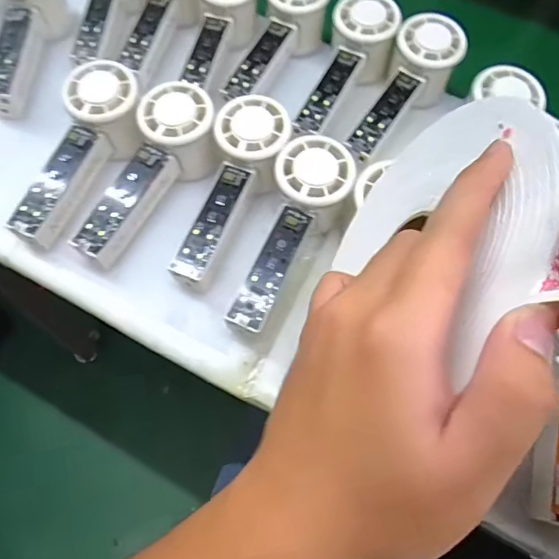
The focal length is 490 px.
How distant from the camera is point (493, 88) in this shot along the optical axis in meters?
0.393

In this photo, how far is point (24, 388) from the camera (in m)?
1.060

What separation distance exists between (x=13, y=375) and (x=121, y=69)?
928 millimetres

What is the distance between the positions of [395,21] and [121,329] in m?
0.345

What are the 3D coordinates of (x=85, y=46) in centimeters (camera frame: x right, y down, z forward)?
(-17.2, -20.7, 42.7)

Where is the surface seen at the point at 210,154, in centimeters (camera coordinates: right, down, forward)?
(-5.6, -10.2, 39.7)

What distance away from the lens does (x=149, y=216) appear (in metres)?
0.381

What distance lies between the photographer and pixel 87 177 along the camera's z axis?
0.384 metres

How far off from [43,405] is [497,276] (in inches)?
43.63

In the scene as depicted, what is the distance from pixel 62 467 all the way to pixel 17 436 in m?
0.116

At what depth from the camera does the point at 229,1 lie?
16.90 inches

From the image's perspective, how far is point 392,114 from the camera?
16.12 inches

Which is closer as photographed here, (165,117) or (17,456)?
(165,117)

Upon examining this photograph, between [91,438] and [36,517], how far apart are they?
18.4cm

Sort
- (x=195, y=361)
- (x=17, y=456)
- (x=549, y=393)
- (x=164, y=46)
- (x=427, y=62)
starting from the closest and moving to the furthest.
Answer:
(x=549, y=393), (x=195, y=361), (x=427, y=62), (x=164, y=46), (x=17, y=456)

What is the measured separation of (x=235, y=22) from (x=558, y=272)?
1.323ft

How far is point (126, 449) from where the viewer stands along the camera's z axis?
40.63 inches

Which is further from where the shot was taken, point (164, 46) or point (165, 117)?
point (164, 46)

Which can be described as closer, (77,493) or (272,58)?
(272,58)

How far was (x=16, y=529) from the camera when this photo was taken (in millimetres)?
1012

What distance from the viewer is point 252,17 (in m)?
0.455

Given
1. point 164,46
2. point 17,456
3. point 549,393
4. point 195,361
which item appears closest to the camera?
point 549,393

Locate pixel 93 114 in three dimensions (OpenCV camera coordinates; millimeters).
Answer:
(-141, -125, 365)
